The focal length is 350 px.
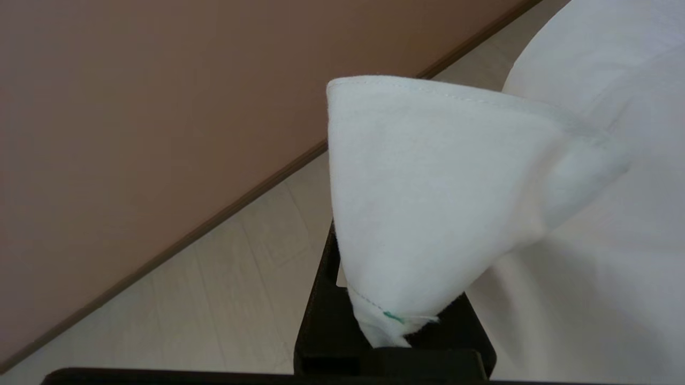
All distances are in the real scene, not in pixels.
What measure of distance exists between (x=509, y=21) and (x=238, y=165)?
910 millimetres

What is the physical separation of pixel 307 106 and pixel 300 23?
0.217 m

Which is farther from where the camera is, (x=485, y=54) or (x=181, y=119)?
(x=485, y=54)

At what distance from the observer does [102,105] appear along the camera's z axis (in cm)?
68.0

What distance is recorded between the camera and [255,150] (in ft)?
3.110

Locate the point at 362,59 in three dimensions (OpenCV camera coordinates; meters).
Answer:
(0.048, -0.350, 0.894)

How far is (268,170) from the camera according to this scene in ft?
3.359

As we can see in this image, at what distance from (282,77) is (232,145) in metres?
0.218

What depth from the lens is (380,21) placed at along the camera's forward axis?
84.1cm

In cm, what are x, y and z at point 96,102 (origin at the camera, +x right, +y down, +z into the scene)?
(-47.4, -18.0, 67.1)

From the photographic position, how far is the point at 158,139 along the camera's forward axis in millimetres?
789

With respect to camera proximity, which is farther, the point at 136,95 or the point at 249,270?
the point at 249,270

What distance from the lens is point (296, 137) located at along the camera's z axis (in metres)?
0.980

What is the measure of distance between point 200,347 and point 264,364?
204mm

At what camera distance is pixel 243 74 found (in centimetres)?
77.3

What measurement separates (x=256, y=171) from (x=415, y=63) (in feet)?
1.785

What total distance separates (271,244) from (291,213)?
0.350 feet

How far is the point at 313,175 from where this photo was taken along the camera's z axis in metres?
1.062

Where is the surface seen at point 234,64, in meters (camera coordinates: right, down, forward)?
(-0.232, -0.280, 0.747)

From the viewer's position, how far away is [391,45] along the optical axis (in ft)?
2.979

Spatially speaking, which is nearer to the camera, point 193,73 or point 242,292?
point 193,73
